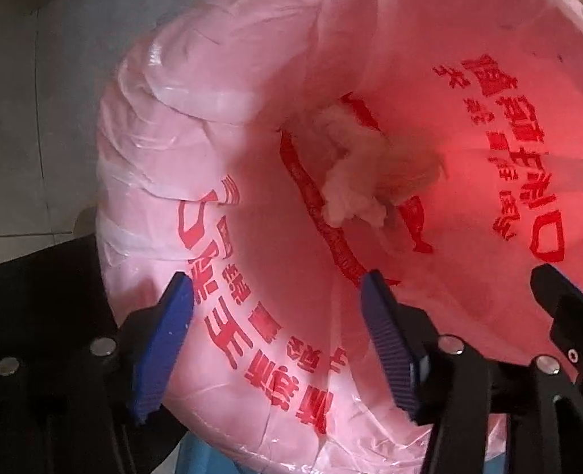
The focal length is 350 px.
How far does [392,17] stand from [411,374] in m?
0.143

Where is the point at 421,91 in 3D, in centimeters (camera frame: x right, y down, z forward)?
(10.2, -10.8, 23.9)

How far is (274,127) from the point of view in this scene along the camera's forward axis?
0.930 ft

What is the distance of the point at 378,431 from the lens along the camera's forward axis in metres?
0.177

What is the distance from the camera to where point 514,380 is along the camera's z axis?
0.227ft

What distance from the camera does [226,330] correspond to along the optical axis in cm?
18.9

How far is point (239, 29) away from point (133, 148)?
2.13 inches

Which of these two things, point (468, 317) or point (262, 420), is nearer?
point (262, 420)

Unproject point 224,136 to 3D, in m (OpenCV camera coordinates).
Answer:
(-0.034, -0.050, 0.168)

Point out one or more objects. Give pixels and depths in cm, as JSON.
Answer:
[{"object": "pink bag", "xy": [496, 14], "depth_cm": 11.1}, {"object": "crumpled white tissue", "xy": [355, 189], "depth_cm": 34.0}]

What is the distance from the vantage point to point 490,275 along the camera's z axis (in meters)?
0.231

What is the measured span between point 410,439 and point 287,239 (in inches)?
7.50

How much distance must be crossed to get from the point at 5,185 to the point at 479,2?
0.584 meters

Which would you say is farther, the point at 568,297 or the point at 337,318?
the point at 337,318

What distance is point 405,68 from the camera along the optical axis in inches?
8.13

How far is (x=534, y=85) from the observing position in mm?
144

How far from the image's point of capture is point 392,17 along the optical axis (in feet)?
0.434

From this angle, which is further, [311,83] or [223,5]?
[311,83]
